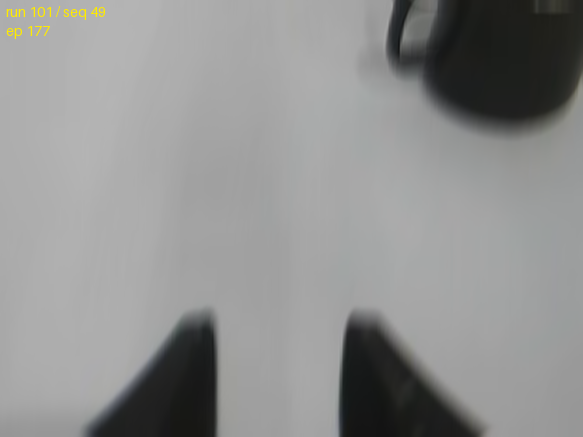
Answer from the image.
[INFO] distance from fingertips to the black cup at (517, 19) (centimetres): 29.4
